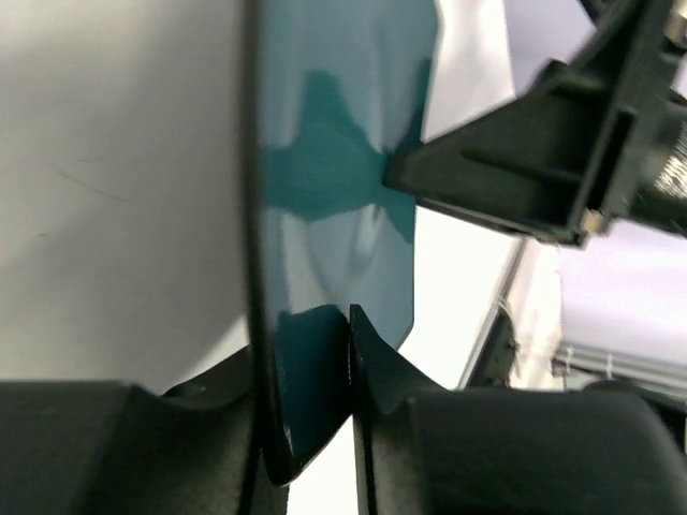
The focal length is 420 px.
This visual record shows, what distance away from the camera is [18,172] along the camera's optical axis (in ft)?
0.35

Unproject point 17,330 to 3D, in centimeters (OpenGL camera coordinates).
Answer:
(-8.5, -1.8, -10.8)

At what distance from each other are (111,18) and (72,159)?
42 mm

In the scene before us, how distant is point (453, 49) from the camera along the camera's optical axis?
28.9cm

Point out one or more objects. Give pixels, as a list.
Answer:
- plate (333, 161)

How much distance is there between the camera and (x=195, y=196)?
0.478ft

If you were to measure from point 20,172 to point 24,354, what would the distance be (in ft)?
0.16

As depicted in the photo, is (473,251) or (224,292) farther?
(473,251)

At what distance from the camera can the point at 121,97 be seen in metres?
0.12

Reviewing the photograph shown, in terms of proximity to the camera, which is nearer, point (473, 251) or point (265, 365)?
point (265, 365)

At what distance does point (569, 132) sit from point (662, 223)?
0.07 m

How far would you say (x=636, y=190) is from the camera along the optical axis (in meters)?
0.16

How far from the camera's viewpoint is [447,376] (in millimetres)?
335

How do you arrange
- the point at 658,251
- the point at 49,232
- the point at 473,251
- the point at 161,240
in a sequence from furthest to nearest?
the point at 658,251, the point at 473,251, the point at 161,240, the point at 49,232

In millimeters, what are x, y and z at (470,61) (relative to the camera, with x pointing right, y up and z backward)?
(97, 150, -314)

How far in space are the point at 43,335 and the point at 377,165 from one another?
0.431 feet

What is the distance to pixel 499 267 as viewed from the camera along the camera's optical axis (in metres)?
0.41

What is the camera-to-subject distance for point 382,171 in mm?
183
